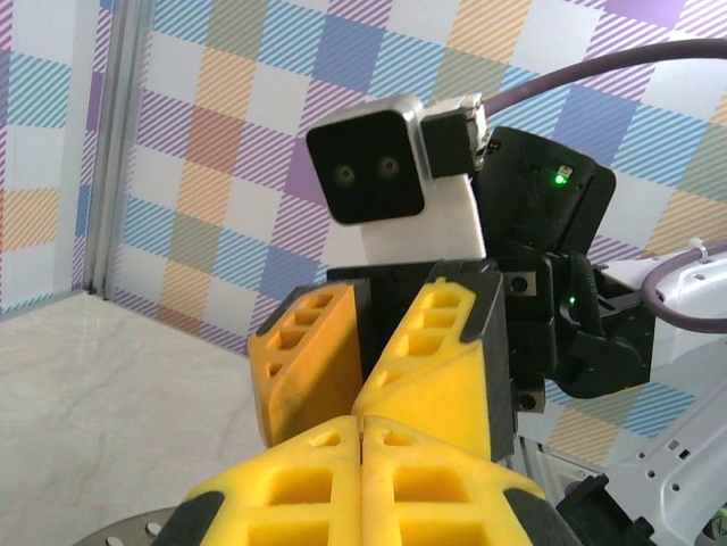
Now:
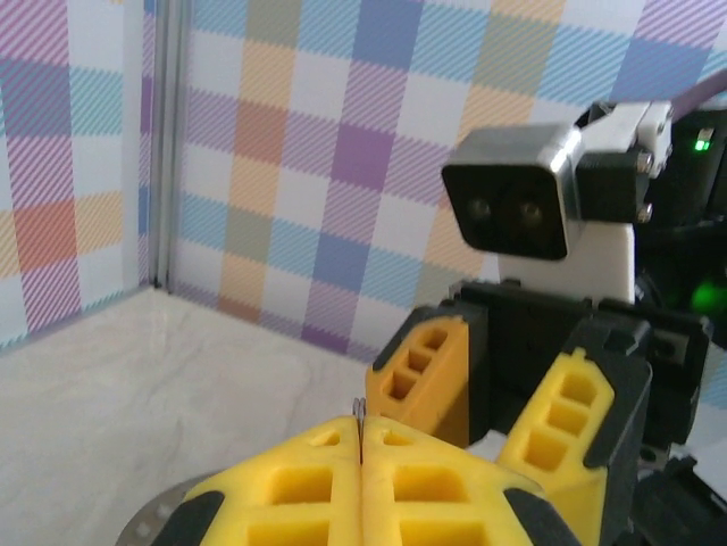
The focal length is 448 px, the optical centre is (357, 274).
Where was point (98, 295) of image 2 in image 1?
[23, 296]
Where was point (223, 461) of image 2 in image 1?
[148, 478]
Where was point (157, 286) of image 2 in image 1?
[92, 291]
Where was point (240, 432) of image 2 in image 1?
[169, 448]
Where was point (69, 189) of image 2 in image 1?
[1, 180]
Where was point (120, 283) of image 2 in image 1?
[50, 286]
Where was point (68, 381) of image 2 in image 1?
out of view
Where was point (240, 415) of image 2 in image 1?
[171, 430]
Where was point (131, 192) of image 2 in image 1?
[70, 190]
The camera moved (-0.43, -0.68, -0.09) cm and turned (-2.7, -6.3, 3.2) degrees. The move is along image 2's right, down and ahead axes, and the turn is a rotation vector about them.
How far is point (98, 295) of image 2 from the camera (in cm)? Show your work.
Same point in image 1: (23, 296)
Lens distortion: small
Corrected for the turn = (23, 296) rotated by (2.7, 6.3, -3.2) degrees = (96, 290)
Shift in y = 290 - 295 = -5 px, too small to triangulate
Estimated depth ≈ 72.7 cm
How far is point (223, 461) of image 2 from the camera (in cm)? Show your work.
Same point in image 1: (148, 478)
Lens distortion: small
Corrected for the turn = (148, 478) rotated by (2.7, 6.3, -3.2) degrees = (219, 454)
Shift in y = 454 - 461 = -7 px, too small to triangulate
Estimated depth ≈ 47.1 cm
